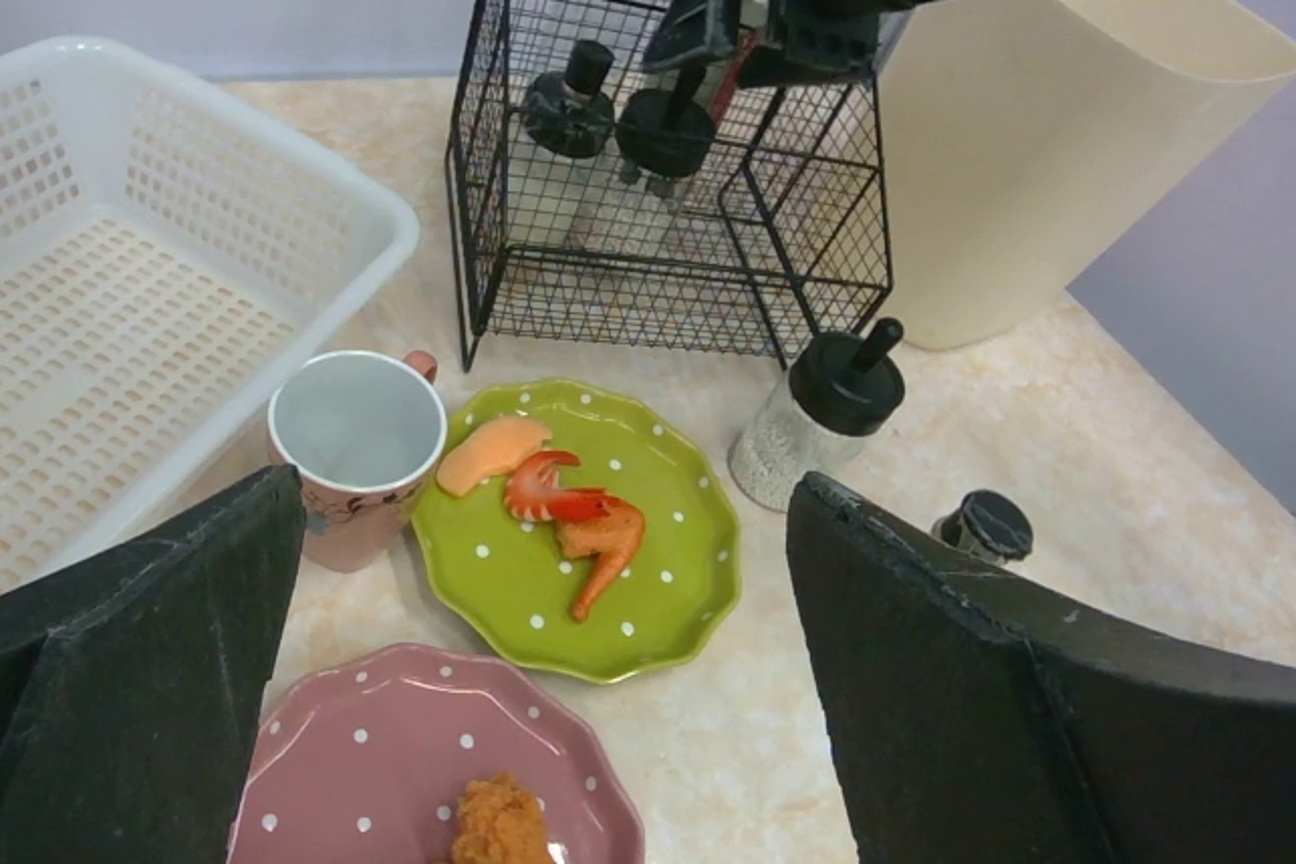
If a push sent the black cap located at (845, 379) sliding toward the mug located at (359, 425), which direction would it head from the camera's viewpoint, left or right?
Left.
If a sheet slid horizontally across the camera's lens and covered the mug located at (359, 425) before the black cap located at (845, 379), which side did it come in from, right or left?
Left.
